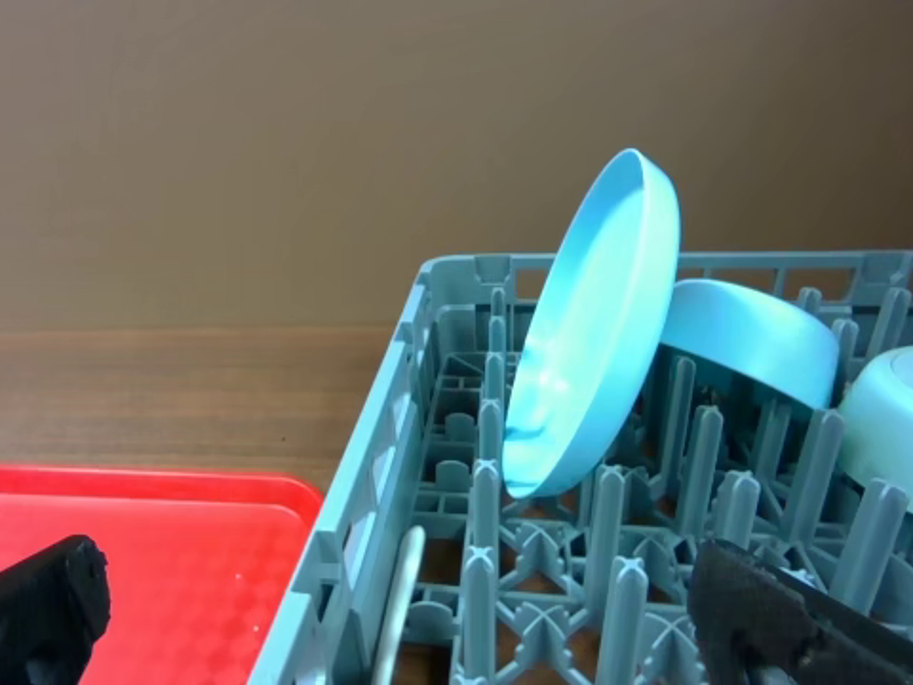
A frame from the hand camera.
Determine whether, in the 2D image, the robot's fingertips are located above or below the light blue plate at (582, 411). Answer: The robot's fingertips appear below the light blue plate at (582, 411) in the 2D image.
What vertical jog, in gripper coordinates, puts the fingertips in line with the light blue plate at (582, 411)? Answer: It's 5.7cm down.
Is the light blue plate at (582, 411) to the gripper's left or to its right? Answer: It's right for the light blue plate at (582, 411).
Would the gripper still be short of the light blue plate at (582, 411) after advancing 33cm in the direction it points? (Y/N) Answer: N
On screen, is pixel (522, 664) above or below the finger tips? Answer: Pixel (522, 664) appears below the finger tips in the picture.
